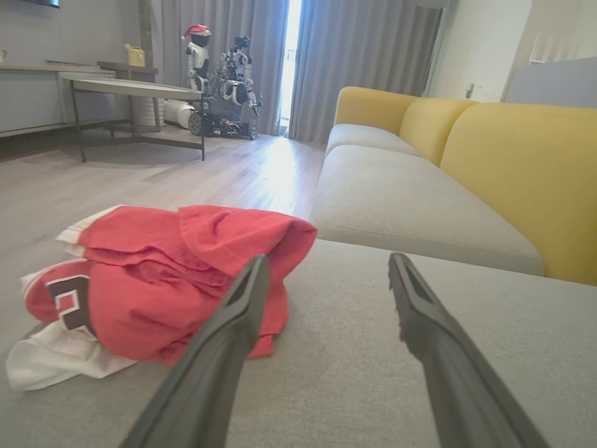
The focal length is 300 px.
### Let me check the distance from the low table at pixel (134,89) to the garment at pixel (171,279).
193.4 cm

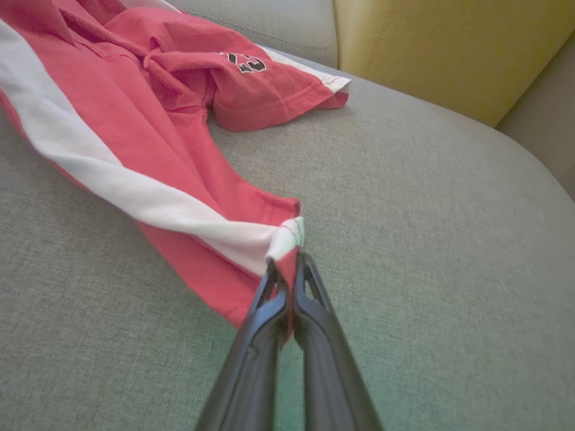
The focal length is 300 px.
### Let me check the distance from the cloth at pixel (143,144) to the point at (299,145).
12.8 cm

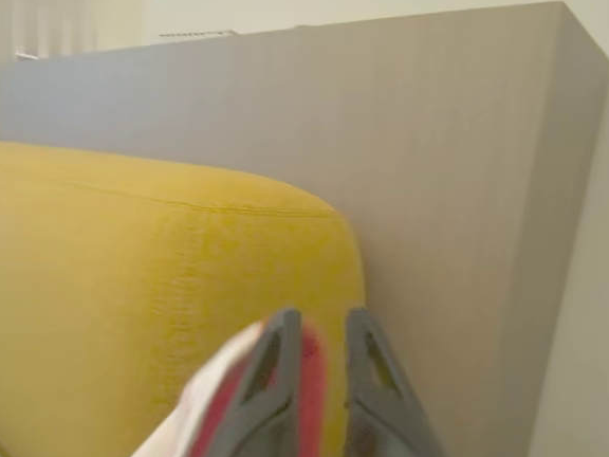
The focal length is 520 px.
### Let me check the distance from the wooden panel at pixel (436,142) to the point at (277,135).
25.9 cm

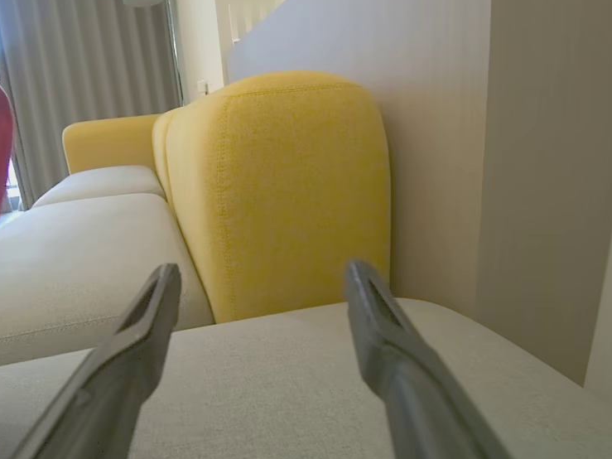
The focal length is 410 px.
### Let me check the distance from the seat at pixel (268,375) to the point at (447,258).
34.9 cm

